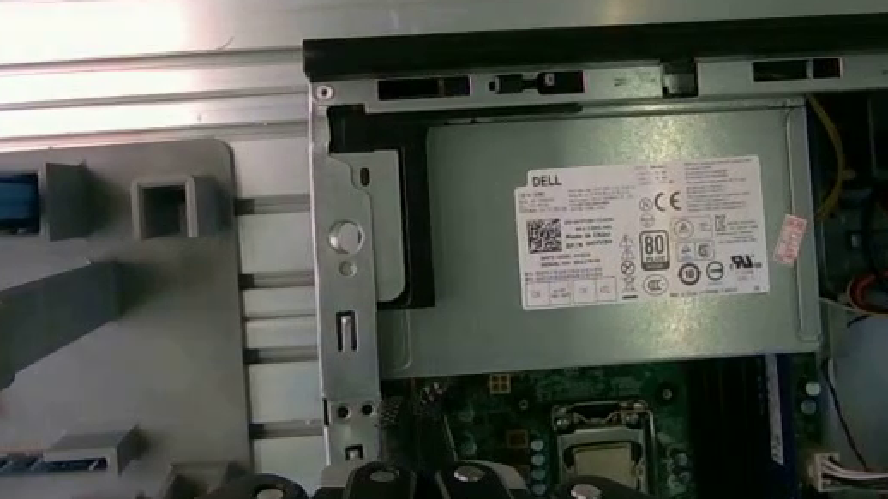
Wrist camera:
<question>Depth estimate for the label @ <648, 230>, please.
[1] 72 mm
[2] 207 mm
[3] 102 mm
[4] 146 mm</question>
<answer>2</answer>
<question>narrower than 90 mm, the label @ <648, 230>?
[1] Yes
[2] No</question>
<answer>1</answer>
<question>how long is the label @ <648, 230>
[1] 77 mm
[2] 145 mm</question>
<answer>1</answer>
